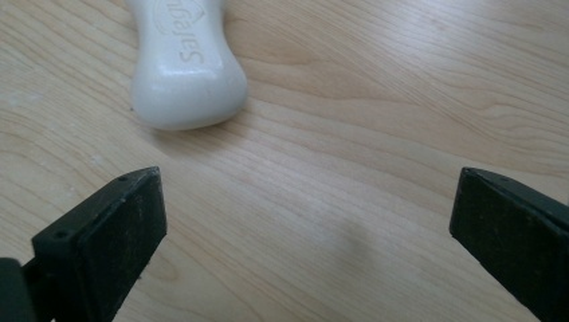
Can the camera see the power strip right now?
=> no
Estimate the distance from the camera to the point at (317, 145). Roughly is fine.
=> From the viewpoint of this photo, the point at (317, 145) is 147 millimetres away.
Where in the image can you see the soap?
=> (184, 63)
